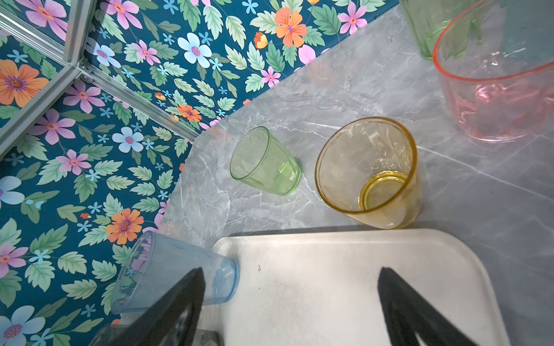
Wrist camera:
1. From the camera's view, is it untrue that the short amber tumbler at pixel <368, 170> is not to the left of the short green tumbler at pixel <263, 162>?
no
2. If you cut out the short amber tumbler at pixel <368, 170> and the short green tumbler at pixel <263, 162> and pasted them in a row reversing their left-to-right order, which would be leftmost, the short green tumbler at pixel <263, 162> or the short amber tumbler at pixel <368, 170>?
the short amber tumbler
